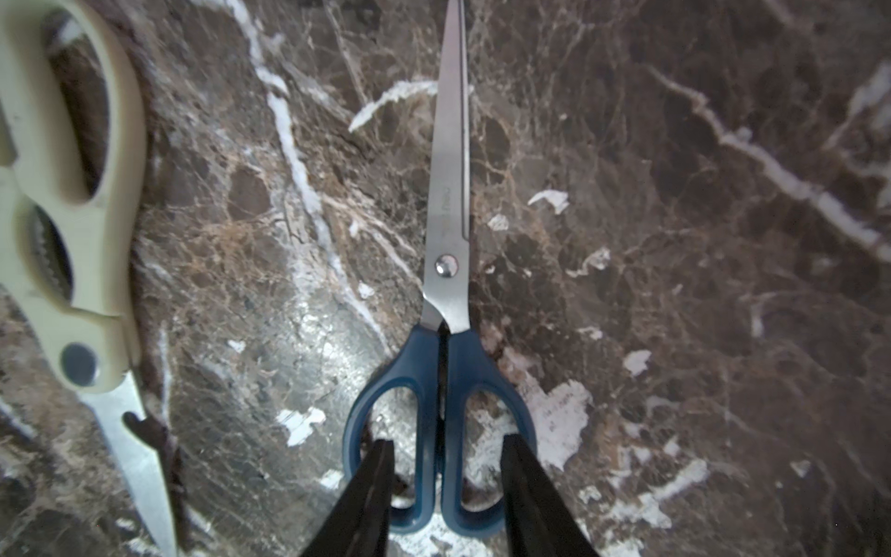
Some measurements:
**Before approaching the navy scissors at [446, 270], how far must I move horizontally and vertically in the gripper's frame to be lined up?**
left: 0.4 centimeters and up: 4.2 centimeters

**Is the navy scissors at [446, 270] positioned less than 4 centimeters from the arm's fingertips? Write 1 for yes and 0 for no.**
0

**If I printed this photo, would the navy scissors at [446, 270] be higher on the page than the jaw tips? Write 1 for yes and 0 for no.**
1

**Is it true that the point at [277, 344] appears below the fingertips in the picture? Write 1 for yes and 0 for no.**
0

